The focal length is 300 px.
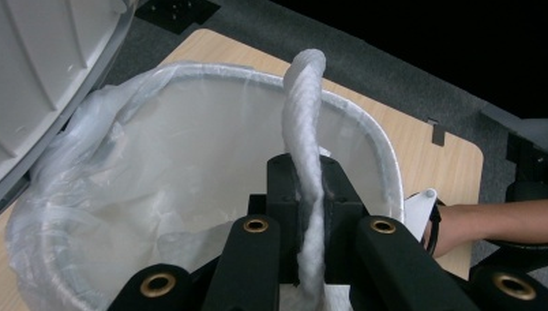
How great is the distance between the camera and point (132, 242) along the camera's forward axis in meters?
0.241

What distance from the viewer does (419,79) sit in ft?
5.270

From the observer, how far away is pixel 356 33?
149.6 centimetres

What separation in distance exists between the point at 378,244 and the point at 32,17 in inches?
6.21

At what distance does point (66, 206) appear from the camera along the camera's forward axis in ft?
0.538

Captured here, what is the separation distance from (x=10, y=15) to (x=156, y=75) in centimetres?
10.3

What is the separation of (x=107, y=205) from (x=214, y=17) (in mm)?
1721

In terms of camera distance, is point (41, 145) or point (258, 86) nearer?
point (41, 145)

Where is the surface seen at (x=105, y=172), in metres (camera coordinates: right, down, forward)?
(-0.106, 0.011, 0.184)

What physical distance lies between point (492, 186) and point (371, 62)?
33.54 inches

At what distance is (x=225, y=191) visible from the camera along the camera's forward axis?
0.301 m

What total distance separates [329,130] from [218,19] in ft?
5.439

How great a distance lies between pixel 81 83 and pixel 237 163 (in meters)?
0.149

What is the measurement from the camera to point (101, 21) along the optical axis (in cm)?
17.5

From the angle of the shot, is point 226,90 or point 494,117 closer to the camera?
point 226,90

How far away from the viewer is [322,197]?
88 mm

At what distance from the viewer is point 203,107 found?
9.70 inches

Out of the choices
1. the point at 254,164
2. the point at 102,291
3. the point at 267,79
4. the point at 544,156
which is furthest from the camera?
the point at 544,156

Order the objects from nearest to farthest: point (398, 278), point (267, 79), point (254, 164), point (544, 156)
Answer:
point (398, 278)
point (267, 79)
point (254, 164)
point (544, 156)

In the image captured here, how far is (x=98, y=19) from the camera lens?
0.564 ft

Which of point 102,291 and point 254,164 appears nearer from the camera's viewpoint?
point 102,291

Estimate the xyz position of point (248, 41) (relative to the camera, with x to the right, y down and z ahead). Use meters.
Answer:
(-0.137, -0.621, 1.611)

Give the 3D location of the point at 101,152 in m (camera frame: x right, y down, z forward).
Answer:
(-0.108, -0.002, 0.184)
